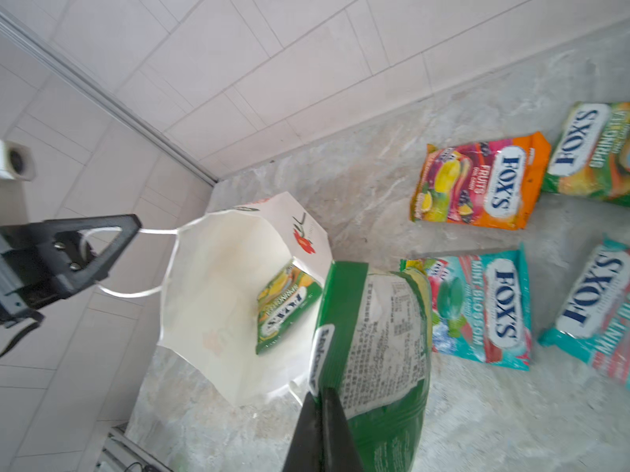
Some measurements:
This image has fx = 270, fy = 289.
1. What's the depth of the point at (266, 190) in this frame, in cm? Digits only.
73.4
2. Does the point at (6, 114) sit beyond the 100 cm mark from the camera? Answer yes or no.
no
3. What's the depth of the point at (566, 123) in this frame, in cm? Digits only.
34.7
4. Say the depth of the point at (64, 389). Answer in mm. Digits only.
608
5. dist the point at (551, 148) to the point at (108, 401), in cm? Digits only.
104.6
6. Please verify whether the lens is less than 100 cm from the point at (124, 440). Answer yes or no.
yes
